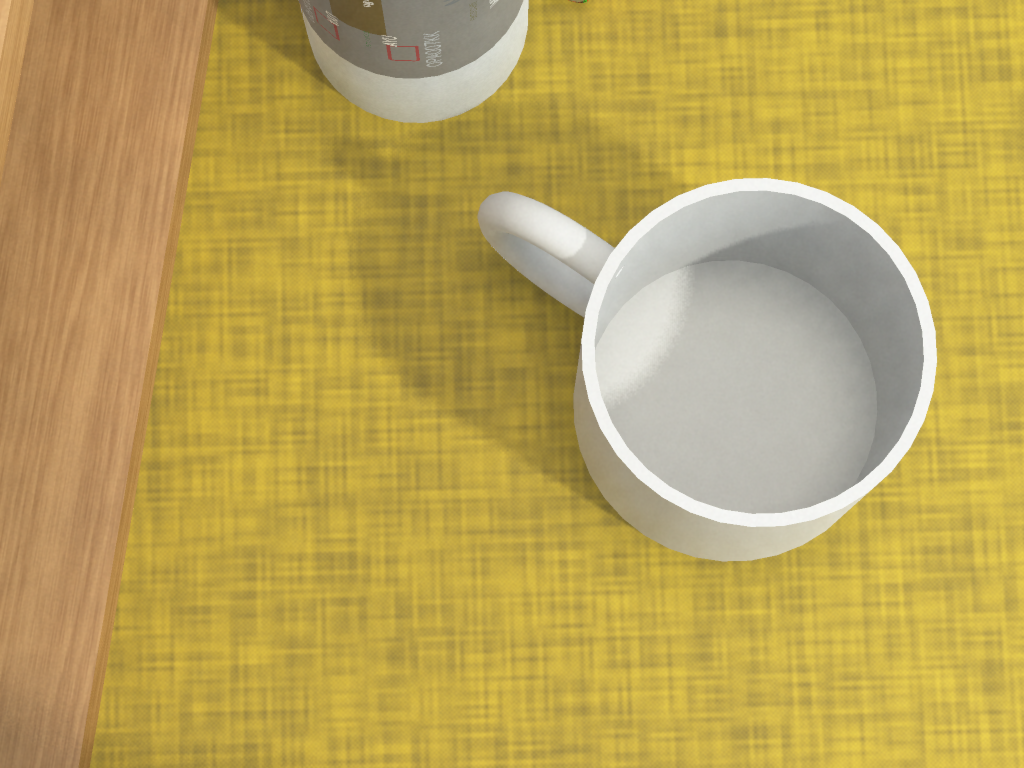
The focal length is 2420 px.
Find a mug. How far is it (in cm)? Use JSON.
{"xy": [734, 358], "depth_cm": 63.4}
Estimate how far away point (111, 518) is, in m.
0.615
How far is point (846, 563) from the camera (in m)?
0.629
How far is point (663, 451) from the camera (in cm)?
63.0
